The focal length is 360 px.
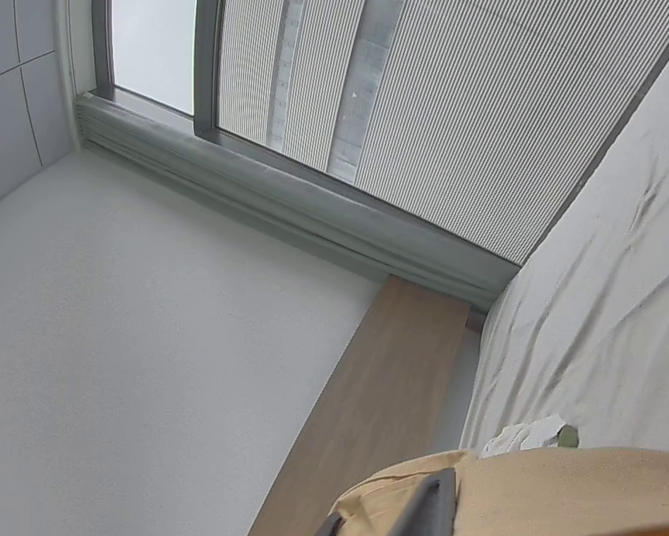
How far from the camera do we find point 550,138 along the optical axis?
41.35 inches

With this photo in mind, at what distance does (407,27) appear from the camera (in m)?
1.105

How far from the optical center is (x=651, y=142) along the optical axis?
586 millimetres

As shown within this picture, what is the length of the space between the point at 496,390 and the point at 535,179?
763 mm

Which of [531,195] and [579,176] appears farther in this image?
[531,195]

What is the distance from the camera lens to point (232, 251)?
1.726 meters

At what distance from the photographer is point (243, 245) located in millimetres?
1760

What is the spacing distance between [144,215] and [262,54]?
0.951 metres

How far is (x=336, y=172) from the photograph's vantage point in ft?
5.373

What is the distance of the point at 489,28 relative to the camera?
96.8 cm

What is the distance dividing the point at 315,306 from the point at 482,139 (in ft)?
3.047

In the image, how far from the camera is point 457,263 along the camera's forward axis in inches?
55.64

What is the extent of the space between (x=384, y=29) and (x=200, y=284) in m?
1.206

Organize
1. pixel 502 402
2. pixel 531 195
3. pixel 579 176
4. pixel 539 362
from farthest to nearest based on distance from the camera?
1. pixel 531 195
2. pixel 579 176
3. pixel 502 402
4. pixel 539 362

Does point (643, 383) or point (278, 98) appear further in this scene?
point (278, 98)

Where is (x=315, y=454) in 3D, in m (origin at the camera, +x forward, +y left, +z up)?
(1.077, 0.082, -0.563)

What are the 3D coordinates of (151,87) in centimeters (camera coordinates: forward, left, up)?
(195.1, 106.8, 97.7)

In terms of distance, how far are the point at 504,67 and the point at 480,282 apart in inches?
32.67

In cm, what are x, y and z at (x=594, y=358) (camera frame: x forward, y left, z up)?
(50.7, -43.5, -15.7)

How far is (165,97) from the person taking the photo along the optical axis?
194.0cm

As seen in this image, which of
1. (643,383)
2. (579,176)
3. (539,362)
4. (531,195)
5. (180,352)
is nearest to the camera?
(643,383)

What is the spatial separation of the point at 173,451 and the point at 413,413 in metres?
0.797

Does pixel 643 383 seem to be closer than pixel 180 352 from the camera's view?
Yes
